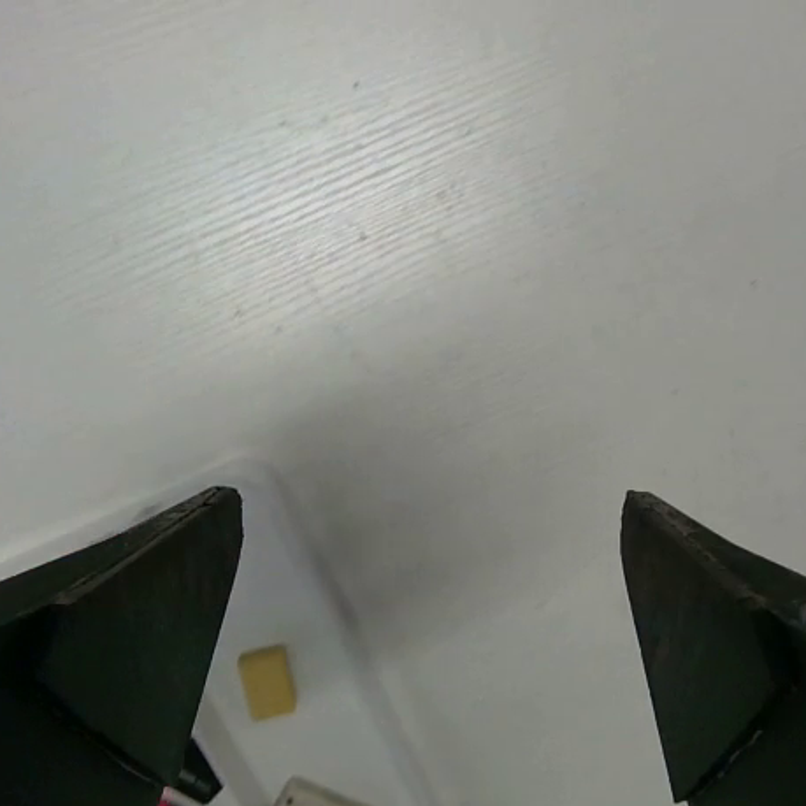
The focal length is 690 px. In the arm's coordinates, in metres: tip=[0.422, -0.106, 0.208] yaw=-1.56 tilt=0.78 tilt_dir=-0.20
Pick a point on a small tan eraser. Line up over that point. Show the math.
Small tan eraser: at (264, 668)
Where the gripper would land: (364, 414)
Offset right in the image ≈ -0.052 m
Offset up in the image ≈ -0.128 m
Image right, in the arm's axes = (cos(yaw), sin(yaw)) = (cos(-1.56), sin(-1.56)) = (0.011, -1.000)
Image up, in the arm's axes = (-sin(yaw), cos(yaw)) = (1.000, 0.011)
Move = offset right × image right + offset up × image up = -0.052 × (0.011, -1.000) + (-0.128) × (1.000, 0.011) = (-0.129, 0.051) m
Target = tip + move = (0.422, -0.106) + (-0.129, 0.051) = (0.293, -0.055) m
Length of the move = √((-0.129)² + 0.051²) = 0.139 m
Lined up already (within 0.02 m)? 0.139 ≥ 0.02, so no
